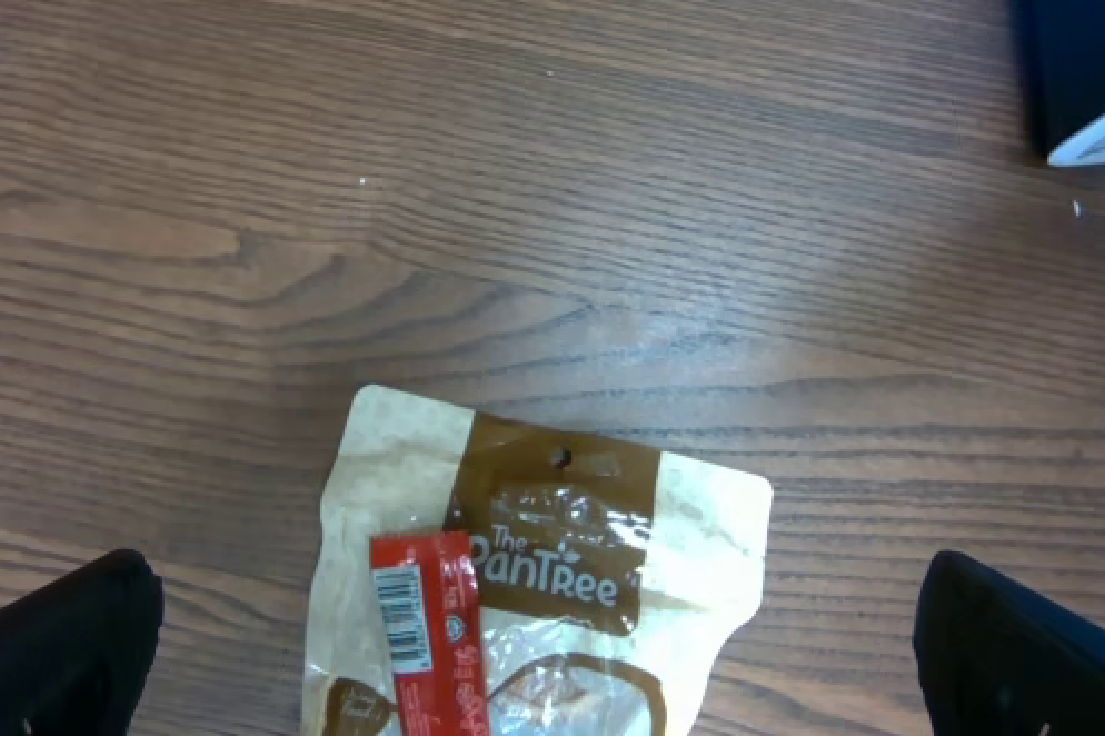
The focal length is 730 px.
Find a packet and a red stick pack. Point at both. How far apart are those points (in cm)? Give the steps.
Packet: pixel (616, 528), depth: about 24.6 cm
Red stick pack: pixel (423, 572), depth: about 23.0 cm
Difference in the image plane: about 6.4 cm
Depth difference = 24.6 - 23.0 = 1.6 cm
Total distance = sqrt(difference in the image plane^2 + depth difference^2) = sqrt(6.4^2 + 1.6^2) = 6.6 cm
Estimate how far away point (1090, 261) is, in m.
0.28
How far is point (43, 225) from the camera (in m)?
0.26
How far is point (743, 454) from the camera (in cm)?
26.7
